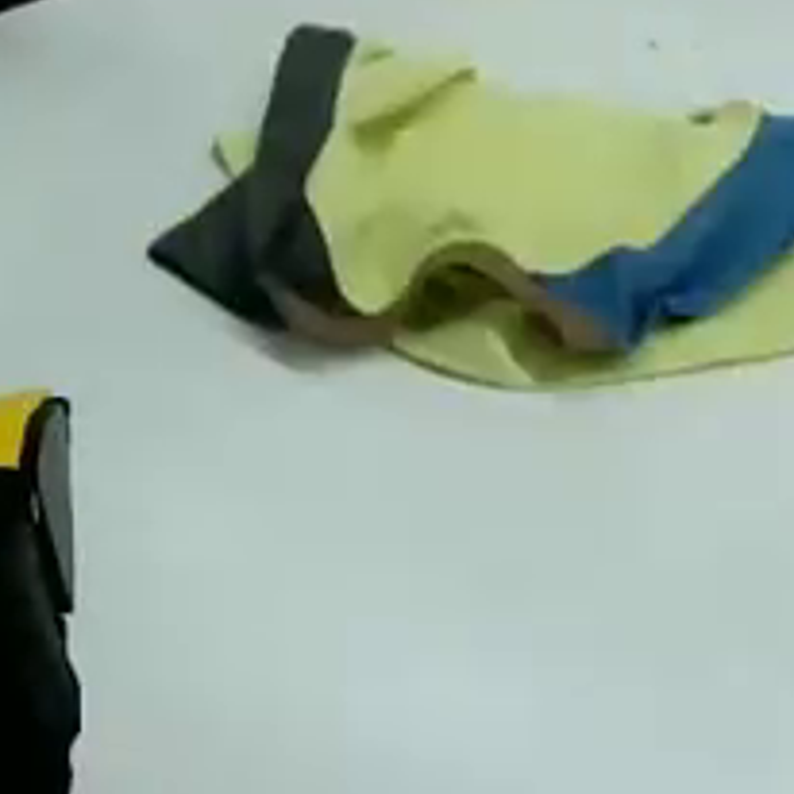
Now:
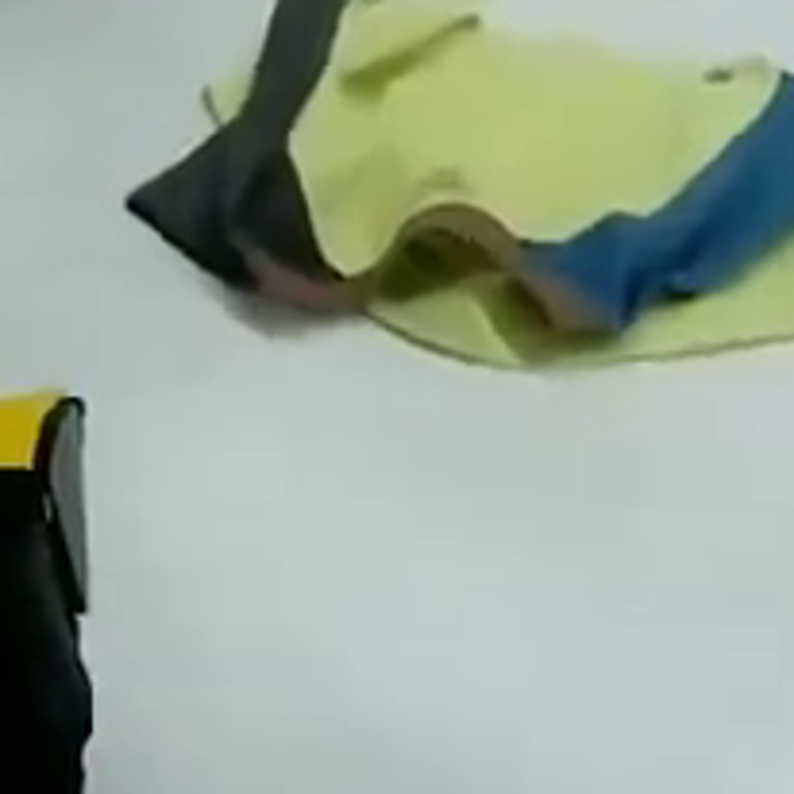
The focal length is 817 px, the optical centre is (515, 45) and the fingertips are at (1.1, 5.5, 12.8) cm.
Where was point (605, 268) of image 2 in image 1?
[611, 296]
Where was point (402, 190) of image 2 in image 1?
[417, 231]
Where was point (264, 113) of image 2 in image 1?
[277, 164]
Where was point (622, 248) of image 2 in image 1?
[624, 278]
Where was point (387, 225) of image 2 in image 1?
[405, 264]
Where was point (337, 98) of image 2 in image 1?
[347, 148]
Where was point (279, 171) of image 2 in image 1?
[300, 217]
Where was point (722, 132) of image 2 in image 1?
[711, 169]
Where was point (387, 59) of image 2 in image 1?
[391, 111]
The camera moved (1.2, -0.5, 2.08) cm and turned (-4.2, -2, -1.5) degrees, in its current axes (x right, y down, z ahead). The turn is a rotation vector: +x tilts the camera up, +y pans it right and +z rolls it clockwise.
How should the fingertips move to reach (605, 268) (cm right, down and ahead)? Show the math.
Same point in image 1: (611, 296)
Lens distortion: too large to triangulate
Depth ≈ 27.8 cm
Right of the camera ≈ 3.2 cm
Down from the camera ≈ 7.8 cm
Offset = (right, down, depth) - fingertips = (3.2, 7.8, 27.8) - (1.1, 5.5, 12.8) = (2.1, 2.3, 15.0) cm
Would the fingertips close on that exact spot? no
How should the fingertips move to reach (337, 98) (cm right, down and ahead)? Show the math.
Same point in image 1: (347, 148)
Lens distortion: small
Without the rotation = (347, 148) rotated by (4.2, 2, 1.5) degrees = (376, 83)
Shift in x = 376 - 337 = 39 px
Pixels from centre = 376 - 515 = -139 px
Depth = (focal length * move right - pixels from centre * move ahead) / shift = (817 * 1.2 - (-139) * 2.08) / 39 = (980.4 - (-289.12)) / 39 = 1269.52 / 39 = 32.6 cm
Right of the camera = (x - centre x) * depth / focal length = (337 - 515) * 32.6 / 817 = -7.1 cm
Down from the camera = (y - centre y) * depth / focal length = (98 - 45) * 32.6 / 817 = 2.1 cm
Offset = (right, down, depth) - fingertips = (-7.1, 2.1, 32.6) - (1.1, 5.5, 12.8) = (-8.2, -3.4, 19.8) cm
Would the fingertips close on that exact spot? no
